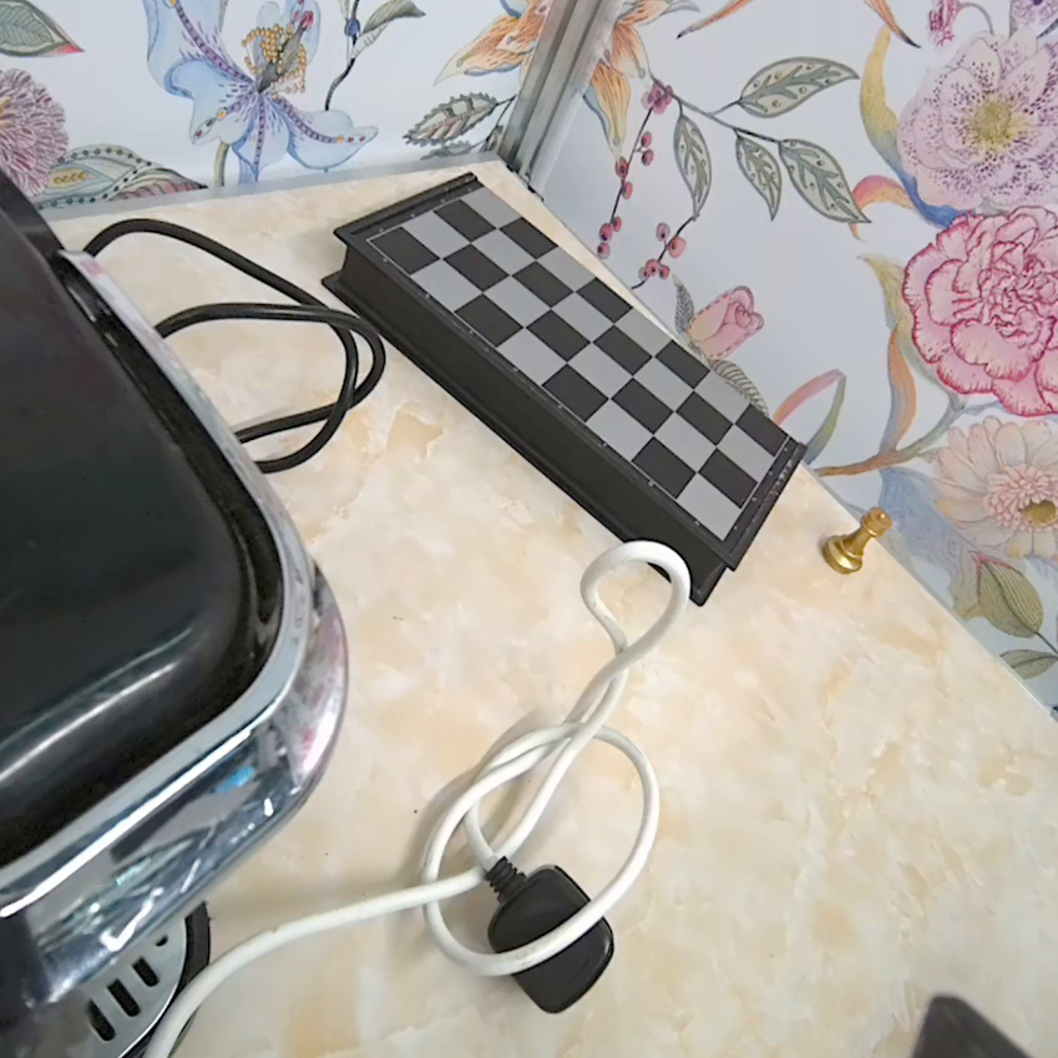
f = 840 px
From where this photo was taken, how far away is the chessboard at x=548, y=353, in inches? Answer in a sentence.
The chessboard at x=548, y=353 sits 21.4in from the camera.
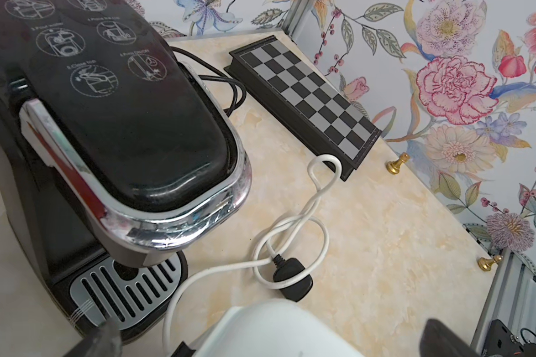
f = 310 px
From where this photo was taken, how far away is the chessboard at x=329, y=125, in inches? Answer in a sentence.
The chessboard at x=329, y=125 sits 23.2in from the camera.
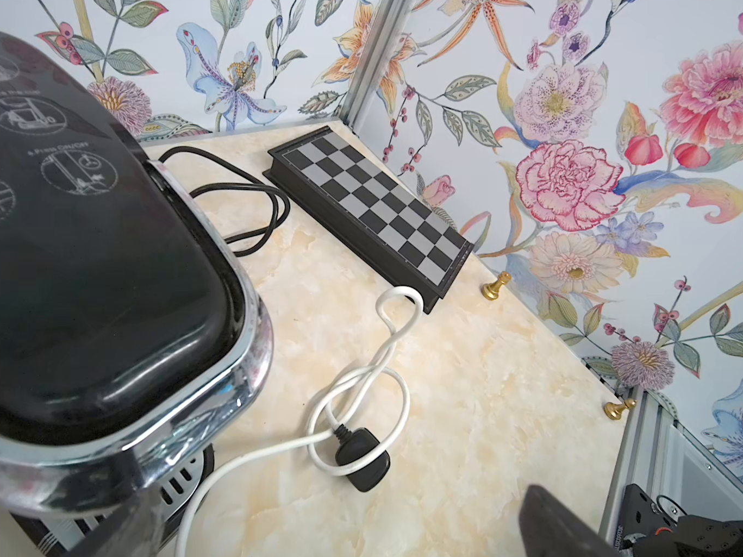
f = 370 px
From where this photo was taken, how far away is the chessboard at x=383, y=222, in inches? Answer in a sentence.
The chessboard at x=383, y=222 sits 21.2in from the camera.
